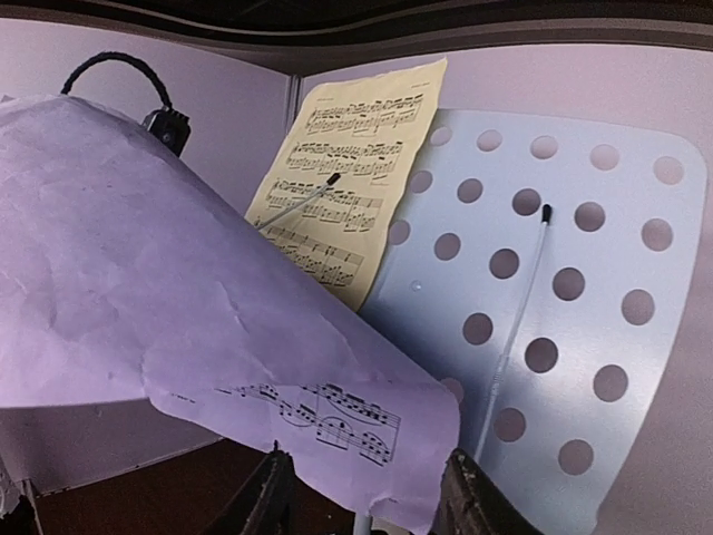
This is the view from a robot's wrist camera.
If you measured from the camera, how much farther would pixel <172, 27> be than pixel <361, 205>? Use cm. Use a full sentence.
With pixel <361, 205> set to zero depth, pixel <172, 27> sits at 202.8 centimeters.

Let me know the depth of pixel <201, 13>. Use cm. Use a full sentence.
The estimated depth of pixel <201, 13> from the camera is 245.2 centimeters.

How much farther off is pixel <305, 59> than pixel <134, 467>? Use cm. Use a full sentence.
Compared with pixel <134, 467>, pixel <305, 59> is farther from the lens by 246.6 centimeters.

